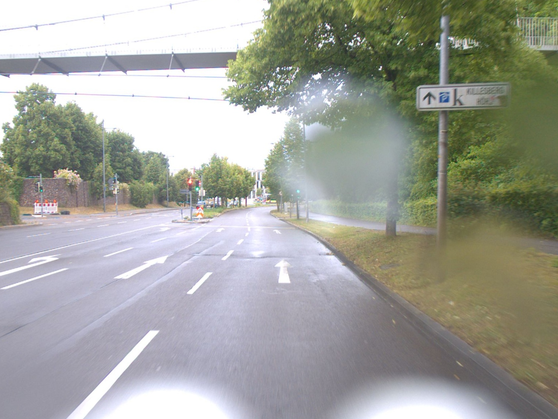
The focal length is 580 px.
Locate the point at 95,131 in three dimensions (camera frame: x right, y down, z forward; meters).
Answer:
(-24.52, -9.91, 78.30)

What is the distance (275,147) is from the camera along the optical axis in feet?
179

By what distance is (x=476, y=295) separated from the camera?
7816 mm

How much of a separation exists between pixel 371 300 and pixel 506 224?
9695 mm

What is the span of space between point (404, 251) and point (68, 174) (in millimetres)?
54628

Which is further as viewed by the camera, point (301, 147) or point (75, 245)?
point (301, 147)

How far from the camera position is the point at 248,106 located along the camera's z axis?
1632 centimetres

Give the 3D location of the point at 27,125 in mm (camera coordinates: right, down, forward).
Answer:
(-29946, -9535, 69951)

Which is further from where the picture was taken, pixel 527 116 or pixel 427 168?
pixel 427 168

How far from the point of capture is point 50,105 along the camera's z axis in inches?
2744

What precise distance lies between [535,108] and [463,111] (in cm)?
2396

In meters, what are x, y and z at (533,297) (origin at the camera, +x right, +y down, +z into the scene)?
(2.96, 0.97, 6.77)

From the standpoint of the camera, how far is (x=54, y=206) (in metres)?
55.9

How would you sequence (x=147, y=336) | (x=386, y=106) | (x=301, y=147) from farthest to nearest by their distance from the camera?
(x=301, y=147) > (x=386, y=106) > (x=147, y=336)

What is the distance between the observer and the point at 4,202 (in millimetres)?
32846

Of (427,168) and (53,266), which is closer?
(53,266)

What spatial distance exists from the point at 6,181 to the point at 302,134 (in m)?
26.1

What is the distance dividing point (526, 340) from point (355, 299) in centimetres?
424

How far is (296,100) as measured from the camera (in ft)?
50.7

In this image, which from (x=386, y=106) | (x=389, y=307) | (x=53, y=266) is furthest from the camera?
(x=386, y=106)

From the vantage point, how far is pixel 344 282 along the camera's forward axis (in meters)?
11.7

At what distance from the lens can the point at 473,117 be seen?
1408 centimetres

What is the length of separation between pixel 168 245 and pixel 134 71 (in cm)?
874
